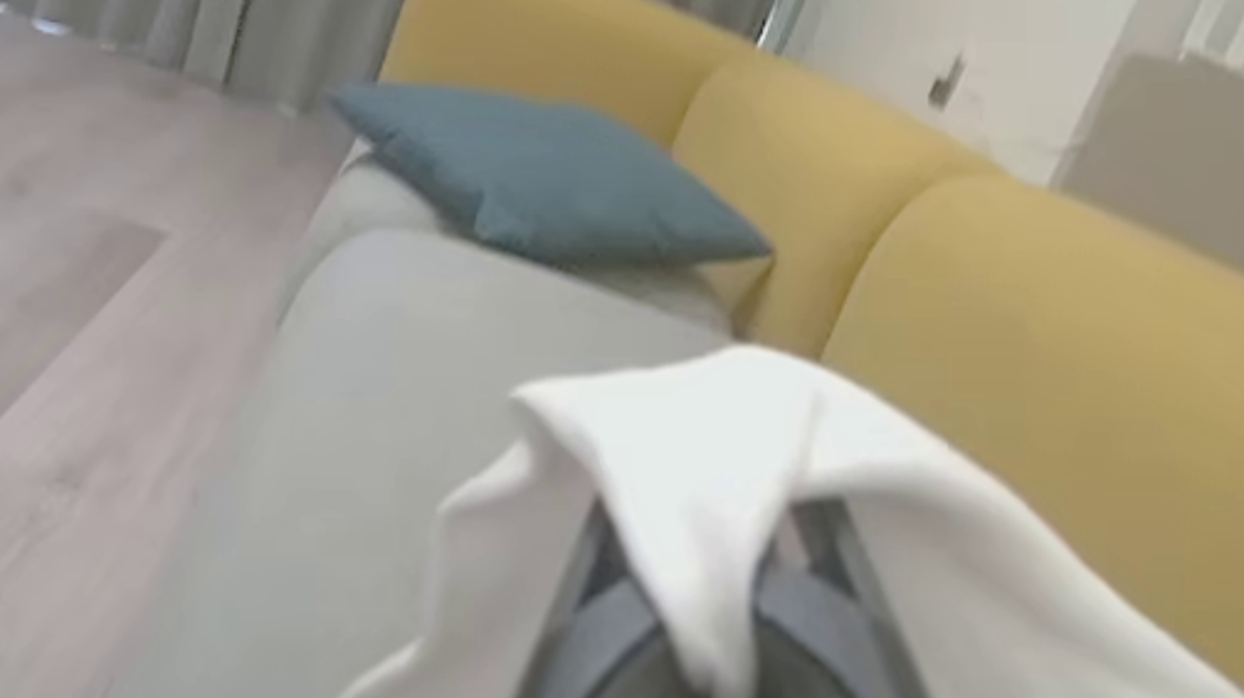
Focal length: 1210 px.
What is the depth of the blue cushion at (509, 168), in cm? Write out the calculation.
Physical span ~ 61.7 cm
Edges: (339, 114), (772, 252)
Apparent span = sqrt((772 - 339)**2 + (252 - 114)**2) = 454 px
Depth = focal length * physical span / apparent span = 1210 * 61.7 / 454 = 164.4 cm
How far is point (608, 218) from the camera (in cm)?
152.5
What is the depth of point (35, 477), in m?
1.25
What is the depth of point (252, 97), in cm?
334.2
